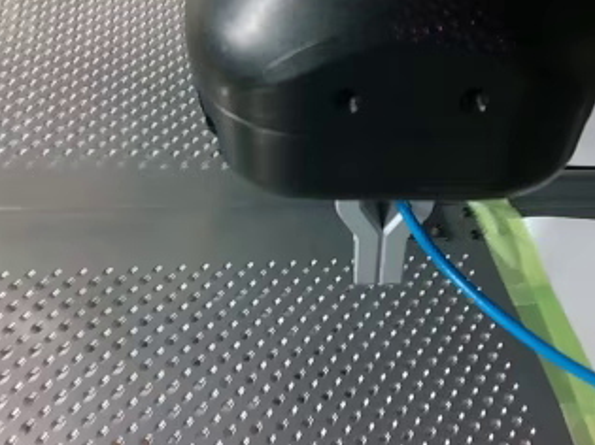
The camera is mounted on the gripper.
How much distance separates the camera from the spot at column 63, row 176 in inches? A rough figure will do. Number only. 22
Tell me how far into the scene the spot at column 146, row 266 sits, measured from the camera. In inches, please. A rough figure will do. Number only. 20
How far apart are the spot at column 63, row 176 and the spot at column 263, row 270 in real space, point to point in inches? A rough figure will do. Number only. 8
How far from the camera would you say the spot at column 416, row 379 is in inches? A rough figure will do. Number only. 19
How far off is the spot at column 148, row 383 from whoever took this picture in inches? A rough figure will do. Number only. 18
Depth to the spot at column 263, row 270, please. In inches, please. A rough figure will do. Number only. 21
